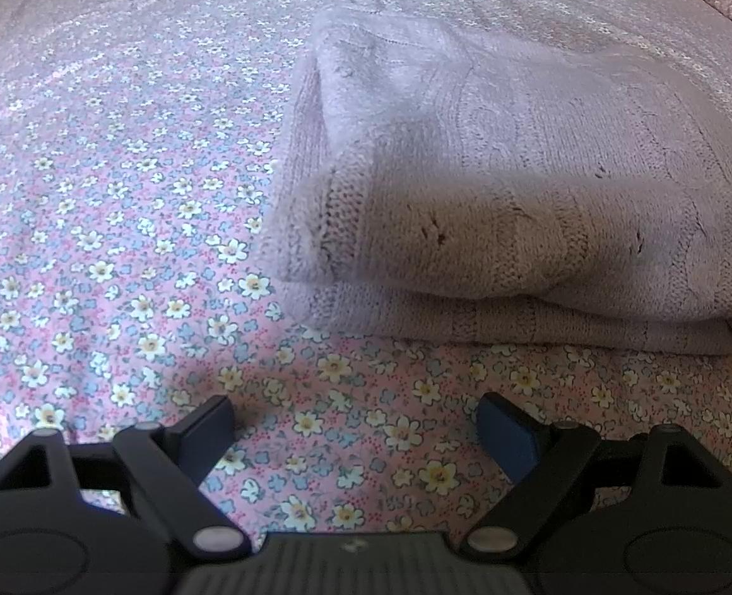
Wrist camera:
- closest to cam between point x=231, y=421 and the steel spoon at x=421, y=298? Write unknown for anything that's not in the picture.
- unknown
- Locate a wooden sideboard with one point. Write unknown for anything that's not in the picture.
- unknown
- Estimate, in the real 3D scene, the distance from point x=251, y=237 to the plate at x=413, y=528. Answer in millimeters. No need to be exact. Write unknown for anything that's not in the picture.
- unknown
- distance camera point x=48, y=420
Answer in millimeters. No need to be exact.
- I'd say 145 mm.
